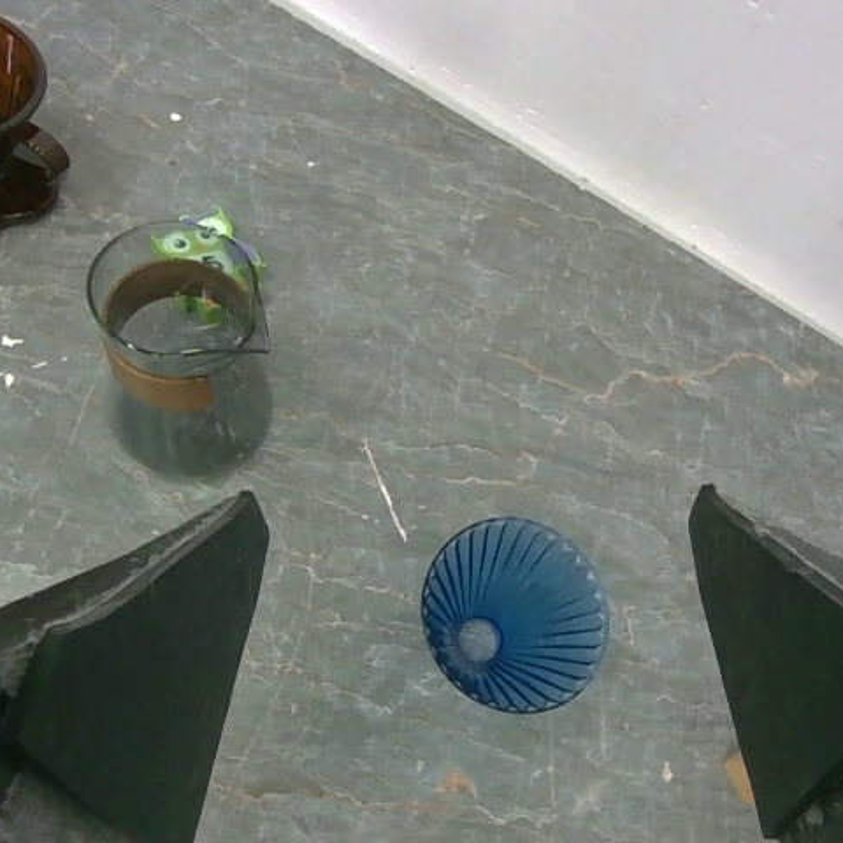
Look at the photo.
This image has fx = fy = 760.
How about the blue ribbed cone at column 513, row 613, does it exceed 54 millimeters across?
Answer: yep
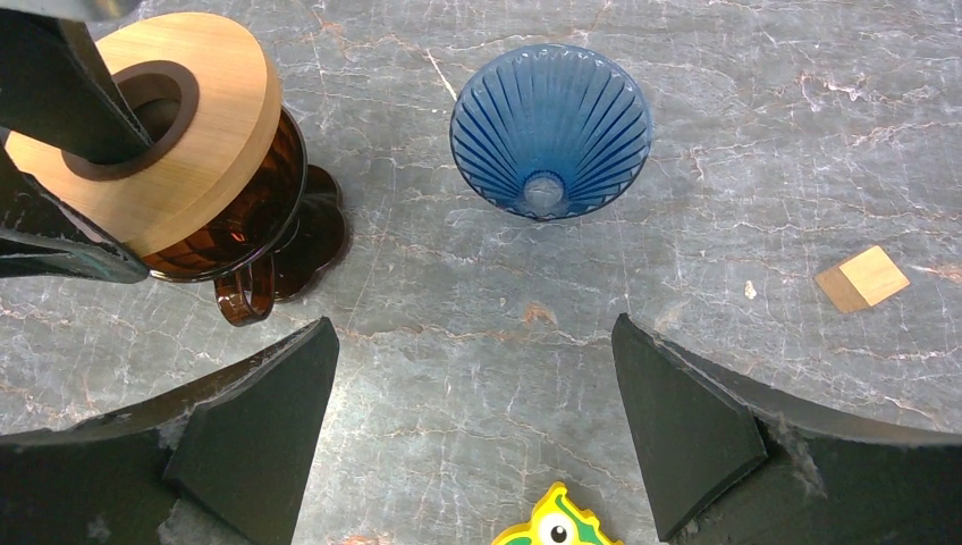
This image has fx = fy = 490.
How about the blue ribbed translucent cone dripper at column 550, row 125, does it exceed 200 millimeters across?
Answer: nope
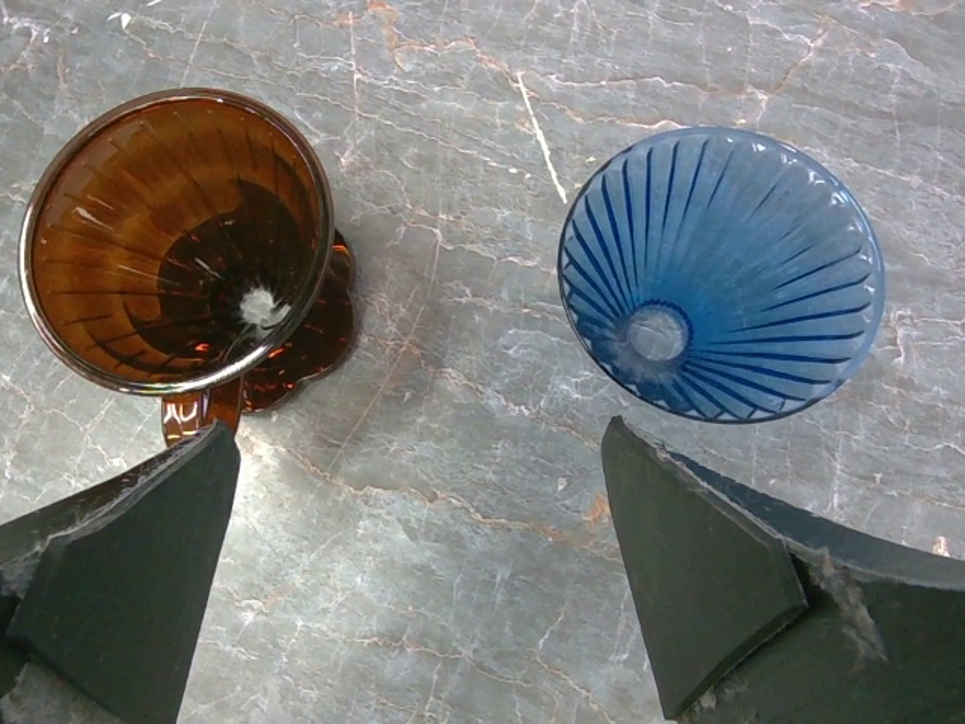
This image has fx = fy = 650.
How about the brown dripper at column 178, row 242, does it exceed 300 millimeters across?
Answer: nope
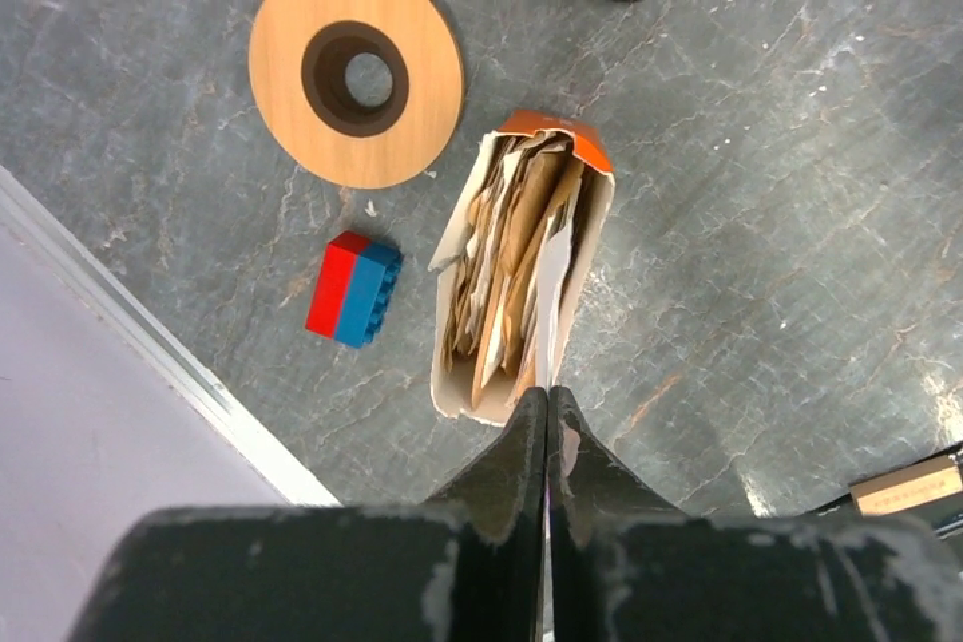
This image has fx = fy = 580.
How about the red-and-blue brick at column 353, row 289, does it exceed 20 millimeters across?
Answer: yep
